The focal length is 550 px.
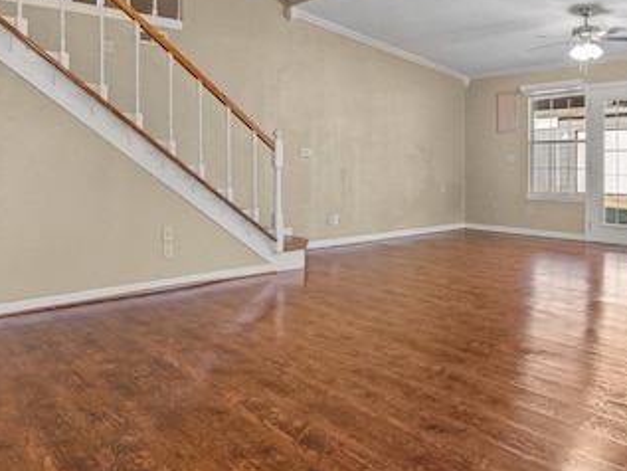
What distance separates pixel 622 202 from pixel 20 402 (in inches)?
264

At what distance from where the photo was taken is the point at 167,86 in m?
5.91

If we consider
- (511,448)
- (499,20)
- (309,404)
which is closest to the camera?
(511,448)

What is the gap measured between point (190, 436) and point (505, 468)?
1229 millimetres

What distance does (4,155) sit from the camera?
14.0 ft

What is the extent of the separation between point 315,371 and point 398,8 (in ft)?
15.0

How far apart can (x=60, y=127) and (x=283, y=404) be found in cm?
294

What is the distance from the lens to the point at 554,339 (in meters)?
3.27

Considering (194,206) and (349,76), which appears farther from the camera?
(349,76)

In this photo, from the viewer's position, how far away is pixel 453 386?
2686 millimetres

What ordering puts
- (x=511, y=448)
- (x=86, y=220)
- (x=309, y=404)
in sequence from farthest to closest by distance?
1. (x=86, y=220)
2. (x=309, y=404)
3. (x=511, y=448)

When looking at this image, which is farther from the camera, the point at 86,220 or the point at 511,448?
the point at 86,220

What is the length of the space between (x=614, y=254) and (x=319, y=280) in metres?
3.60

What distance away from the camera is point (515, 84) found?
7792mm

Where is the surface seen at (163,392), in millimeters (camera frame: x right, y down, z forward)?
(-676, 721, 2869)

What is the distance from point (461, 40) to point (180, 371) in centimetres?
554

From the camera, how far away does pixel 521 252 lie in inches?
254

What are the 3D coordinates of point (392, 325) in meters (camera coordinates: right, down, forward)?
(0.56, 0.59, 3.76)

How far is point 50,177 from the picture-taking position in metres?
4.43

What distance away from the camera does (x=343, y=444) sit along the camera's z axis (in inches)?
88.0

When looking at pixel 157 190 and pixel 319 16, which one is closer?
pixel 157 190

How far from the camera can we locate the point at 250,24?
636 centimetres

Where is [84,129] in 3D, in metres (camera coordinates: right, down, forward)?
(-1.70, -0.84, 4.48)
